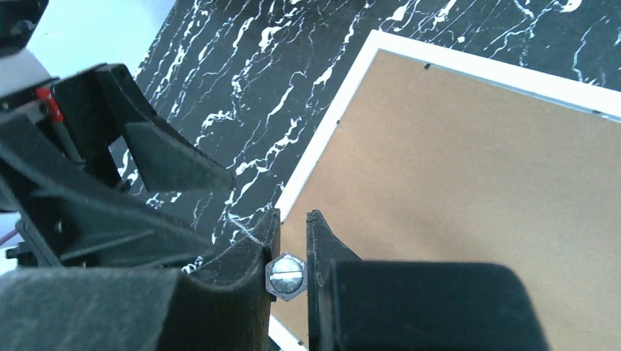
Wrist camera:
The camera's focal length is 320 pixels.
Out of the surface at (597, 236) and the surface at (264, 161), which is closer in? the surface at (597, 236)
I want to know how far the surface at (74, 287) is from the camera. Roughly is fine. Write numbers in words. thirty-two millimetres
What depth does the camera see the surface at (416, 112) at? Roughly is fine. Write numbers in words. three hundred nine millimetres
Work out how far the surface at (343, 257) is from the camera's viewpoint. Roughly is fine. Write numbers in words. eighty-six millimetres
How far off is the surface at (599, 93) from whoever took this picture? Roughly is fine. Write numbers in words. two hundred forty-five millimetres
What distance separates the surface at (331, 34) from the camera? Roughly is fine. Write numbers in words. four hundred millimetres
